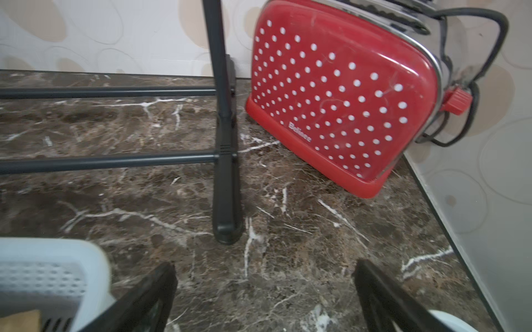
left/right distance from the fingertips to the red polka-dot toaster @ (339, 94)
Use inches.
right: 3.3 inches
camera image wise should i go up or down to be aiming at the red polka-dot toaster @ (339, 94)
up
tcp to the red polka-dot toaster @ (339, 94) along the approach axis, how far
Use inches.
6.5 inches
